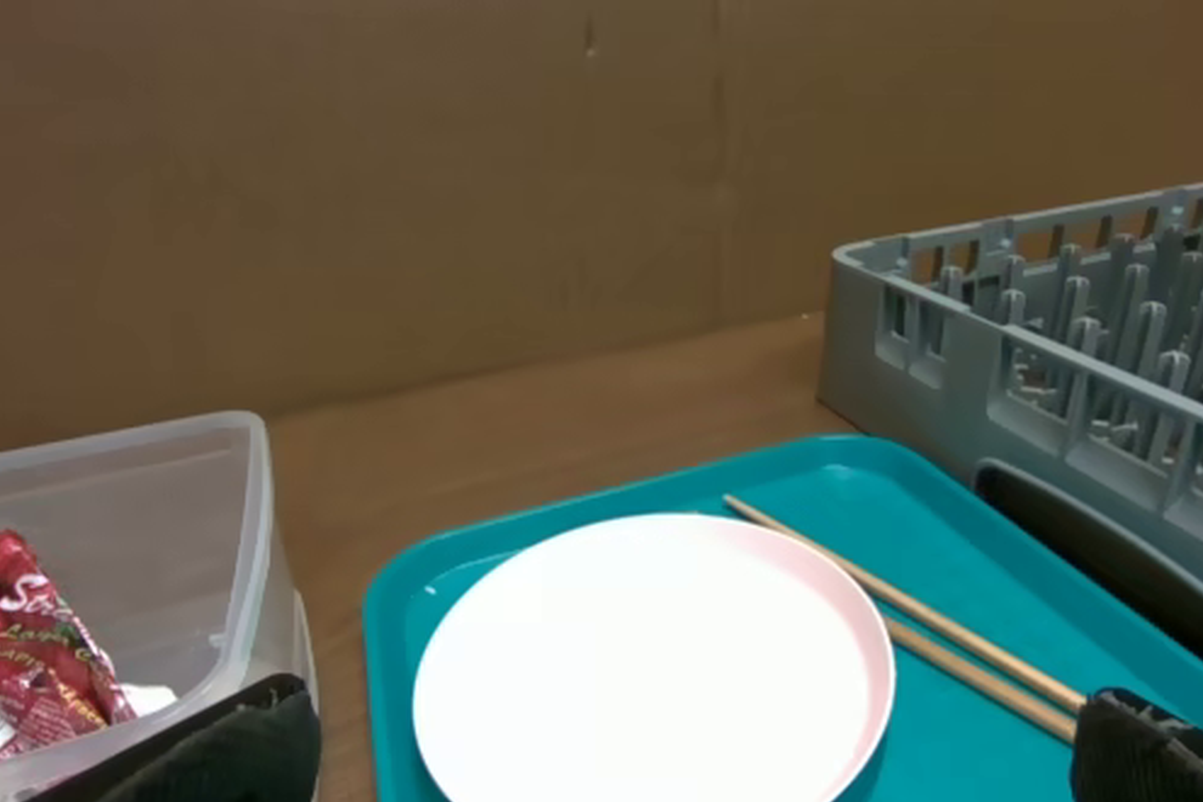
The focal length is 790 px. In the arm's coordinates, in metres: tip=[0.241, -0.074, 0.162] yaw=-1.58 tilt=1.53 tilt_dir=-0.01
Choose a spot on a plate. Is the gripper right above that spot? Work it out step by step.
Plate: at (647, 681)
Going straight down, the gripper lands: below the image
Gap right in the image ≈ -0.026 m
Gap up in the image ≈ 0.168 m
Image right, in the arm's axes = (cos(yaw), sin(yaw)) = (cos(-1.58), sin(-1.58)) = (-0.009, -1.000)
Image up, in the arm's axes = (-sin(yaw), cos(yaw)) = (1.000, -0.009)
Move = gap right × image right + gap up × image up = -0.026 × (-0.009, -1.000) + 0.168 × (1.000, -0.009) = (0.168, 0.024) m
Target = tip + move = (0.241, -0.074) + (0.168, 0.024) = (0.409, -0.050) m
Distance to move = √(0.168² + 0.024²) = 0.170 m
Lined up (within 0.02 m)? 0.170 ≥ 0.02, so no
